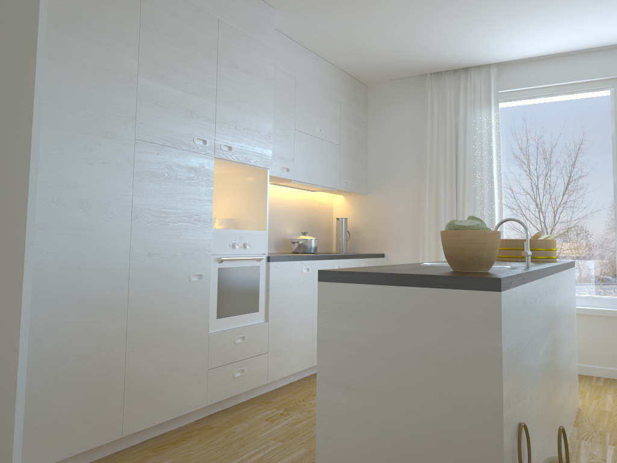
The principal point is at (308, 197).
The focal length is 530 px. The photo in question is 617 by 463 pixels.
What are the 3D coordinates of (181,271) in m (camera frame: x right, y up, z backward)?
(-0.70, -0.40, -2.93)

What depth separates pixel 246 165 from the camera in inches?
138

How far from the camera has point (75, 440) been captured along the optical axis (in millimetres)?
2342

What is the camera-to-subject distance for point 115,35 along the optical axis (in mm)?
2600

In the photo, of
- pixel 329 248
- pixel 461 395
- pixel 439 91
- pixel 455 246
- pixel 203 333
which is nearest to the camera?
pixel 461 395

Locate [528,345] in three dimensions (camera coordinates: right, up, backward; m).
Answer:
(0.77, -0.52, -1.87)

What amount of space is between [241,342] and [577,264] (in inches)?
118

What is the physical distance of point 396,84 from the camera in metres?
5.45

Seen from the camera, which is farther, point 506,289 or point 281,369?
point 281,369

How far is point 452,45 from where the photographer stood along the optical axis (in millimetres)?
4450

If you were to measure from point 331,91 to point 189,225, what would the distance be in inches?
95.0

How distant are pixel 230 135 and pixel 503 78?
2860mm

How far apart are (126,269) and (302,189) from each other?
252cm

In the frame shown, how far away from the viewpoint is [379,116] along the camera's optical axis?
5513 mm

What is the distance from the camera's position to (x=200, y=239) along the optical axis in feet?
10.1

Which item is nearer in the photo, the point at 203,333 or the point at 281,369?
the point at 203,333

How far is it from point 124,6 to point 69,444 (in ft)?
6.74

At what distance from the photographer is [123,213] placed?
2.60 m

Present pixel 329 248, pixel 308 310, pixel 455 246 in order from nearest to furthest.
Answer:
1. pixel 455 246
2. pixel 308 310
3. pixel 329 248

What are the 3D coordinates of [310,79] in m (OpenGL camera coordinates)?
(0.02, 1.02, -4.60)

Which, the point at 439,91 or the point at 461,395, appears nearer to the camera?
the point at 461,395

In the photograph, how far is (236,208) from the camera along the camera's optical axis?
3.81 meters

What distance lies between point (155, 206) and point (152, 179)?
14cm
